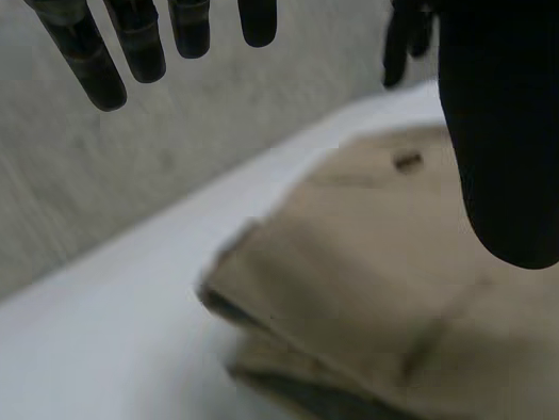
> Is the distance from the camera to point (308, 108) smaller than the distance from the camera to point (58, 229)? (yes/no)
No
> What's the camera's distance to point (215, 154)? I need it in centimetres. Number only.
73.0
> Give me the depth of point (39, 196). I need it in centimetres. Number only.
57.8
> Which is the more faraway one, point (186, 336) or point (344, 32)?
point (344, 32)
> From the camera, how far is point (7, 161)? I need it in centimetres. Number only.
55.5
